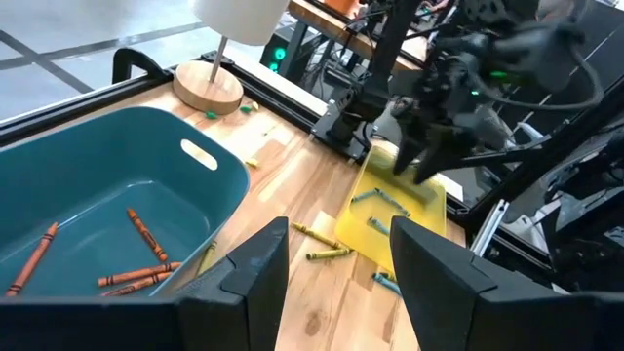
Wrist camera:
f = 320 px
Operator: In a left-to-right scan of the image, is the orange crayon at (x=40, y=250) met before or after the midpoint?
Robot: before
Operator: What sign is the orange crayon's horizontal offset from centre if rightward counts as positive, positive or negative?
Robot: negative
